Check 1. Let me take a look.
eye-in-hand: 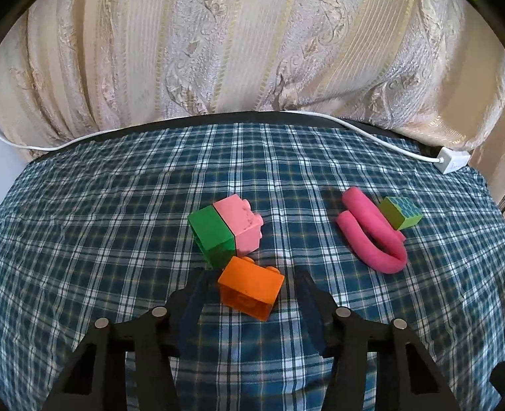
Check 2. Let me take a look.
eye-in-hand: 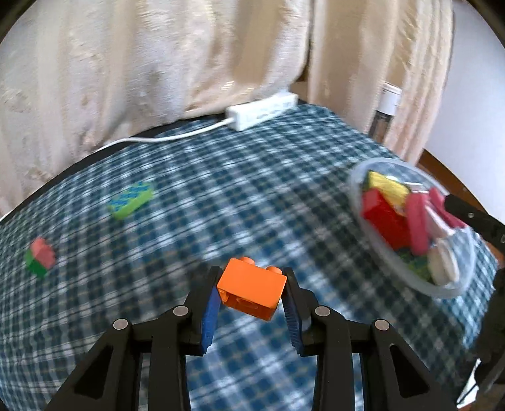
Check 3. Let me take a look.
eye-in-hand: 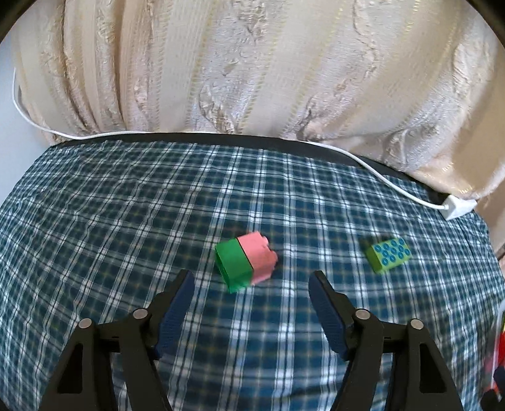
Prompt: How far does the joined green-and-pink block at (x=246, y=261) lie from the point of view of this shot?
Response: 14.9 cm.

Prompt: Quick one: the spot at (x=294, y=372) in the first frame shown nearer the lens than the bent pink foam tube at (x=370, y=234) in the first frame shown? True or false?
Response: True.

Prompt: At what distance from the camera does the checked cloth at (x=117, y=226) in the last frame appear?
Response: 19.2 cm.

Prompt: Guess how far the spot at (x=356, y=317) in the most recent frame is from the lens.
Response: 6.6 cm.

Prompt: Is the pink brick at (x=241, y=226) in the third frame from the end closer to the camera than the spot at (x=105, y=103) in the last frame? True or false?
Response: True.

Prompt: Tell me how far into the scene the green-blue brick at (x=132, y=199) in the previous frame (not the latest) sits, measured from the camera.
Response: 22.2 cm.

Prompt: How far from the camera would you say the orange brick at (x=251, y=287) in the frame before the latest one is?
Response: 9.5 cm.

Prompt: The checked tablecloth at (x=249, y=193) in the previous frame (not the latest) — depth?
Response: 25.0 cm.

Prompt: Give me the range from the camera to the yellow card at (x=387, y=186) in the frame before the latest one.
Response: 21.3 cm.

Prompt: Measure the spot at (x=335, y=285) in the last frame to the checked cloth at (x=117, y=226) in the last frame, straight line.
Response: 23.8 cm.

